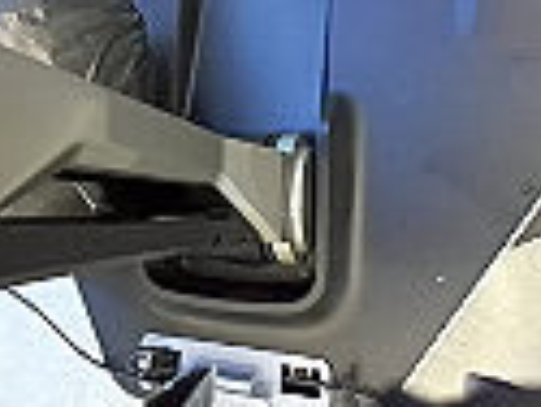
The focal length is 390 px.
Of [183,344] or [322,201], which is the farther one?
[183,344]

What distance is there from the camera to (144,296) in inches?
18.21

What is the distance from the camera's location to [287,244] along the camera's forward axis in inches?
12.69

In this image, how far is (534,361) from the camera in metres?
0.572

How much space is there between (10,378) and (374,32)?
1.079 meters

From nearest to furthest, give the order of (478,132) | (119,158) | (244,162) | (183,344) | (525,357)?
(119,158) → (244,162) → (478,132) → (183,344) → (525,357)

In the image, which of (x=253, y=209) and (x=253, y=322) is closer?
(x=253, y=209)

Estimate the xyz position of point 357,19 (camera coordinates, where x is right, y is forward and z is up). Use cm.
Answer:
(8.3, 36.9, 17.6)

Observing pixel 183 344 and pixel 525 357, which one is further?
pixel 525 357

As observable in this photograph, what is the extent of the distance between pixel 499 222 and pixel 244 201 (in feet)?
0.722

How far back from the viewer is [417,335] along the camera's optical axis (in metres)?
0.340

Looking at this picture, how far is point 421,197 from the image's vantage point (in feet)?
1.119

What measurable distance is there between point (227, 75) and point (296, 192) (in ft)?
0.726

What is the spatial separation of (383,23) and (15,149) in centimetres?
33.2

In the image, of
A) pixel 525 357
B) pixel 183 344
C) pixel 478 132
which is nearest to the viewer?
pixel 478 132

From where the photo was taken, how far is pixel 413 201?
34.3 centimetres

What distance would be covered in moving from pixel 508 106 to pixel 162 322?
0.420m

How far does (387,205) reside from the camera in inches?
13.69

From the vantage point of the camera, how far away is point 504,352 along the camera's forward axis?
0.586 meters

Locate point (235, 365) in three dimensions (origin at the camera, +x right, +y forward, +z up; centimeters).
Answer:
(-3.6, 41.2, -17.1)

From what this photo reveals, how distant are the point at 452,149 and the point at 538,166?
70mm

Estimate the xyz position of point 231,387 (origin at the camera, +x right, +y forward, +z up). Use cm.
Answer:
(-4.0, 39.7, -18.8)

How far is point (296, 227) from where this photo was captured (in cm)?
32.1
